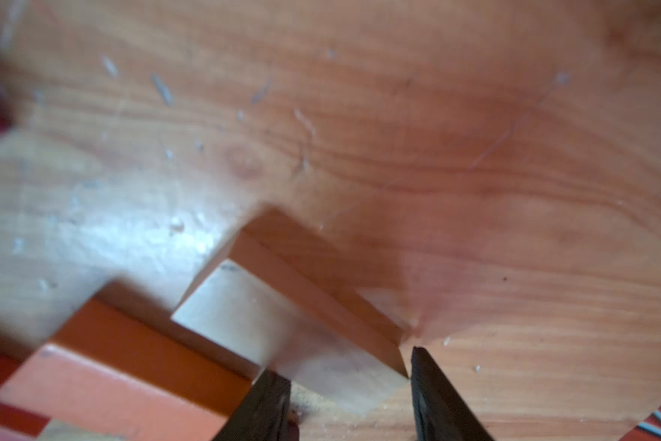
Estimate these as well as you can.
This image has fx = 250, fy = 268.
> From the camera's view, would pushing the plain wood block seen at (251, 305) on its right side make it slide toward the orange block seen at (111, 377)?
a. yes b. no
a
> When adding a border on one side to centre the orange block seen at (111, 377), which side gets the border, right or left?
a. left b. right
a
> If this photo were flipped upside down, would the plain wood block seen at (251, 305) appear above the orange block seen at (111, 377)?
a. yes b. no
b
